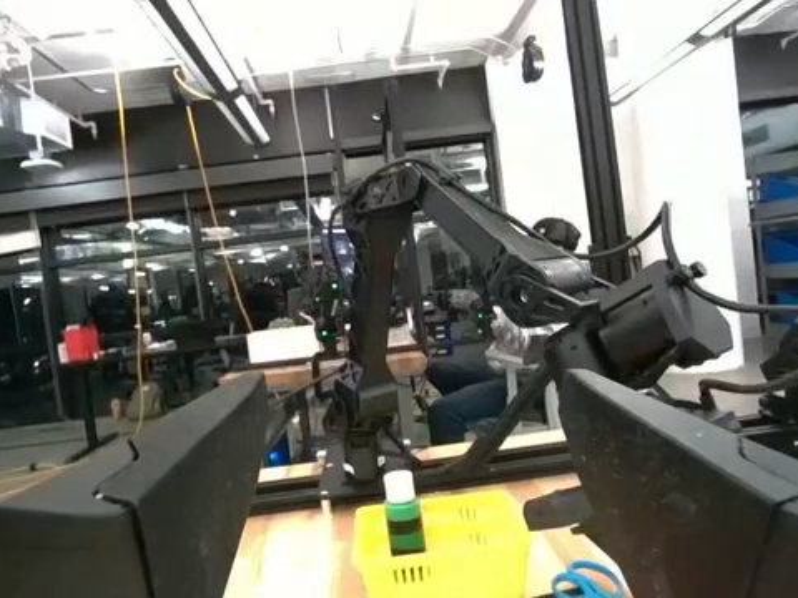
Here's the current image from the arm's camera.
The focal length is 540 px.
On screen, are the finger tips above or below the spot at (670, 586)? Above
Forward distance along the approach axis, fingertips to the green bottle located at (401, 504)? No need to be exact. ~12 inches
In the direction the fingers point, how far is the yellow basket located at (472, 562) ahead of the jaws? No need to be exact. ~10 inches
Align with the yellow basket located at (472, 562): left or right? Right
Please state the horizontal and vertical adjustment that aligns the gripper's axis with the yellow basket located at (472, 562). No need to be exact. Right: 3 inches, then down: 12 inches
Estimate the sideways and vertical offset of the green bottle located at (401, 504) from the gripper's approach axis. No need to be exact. Right: 1 inch, then down: 11 inches
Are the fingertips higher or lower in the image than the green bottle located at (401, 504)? Higher
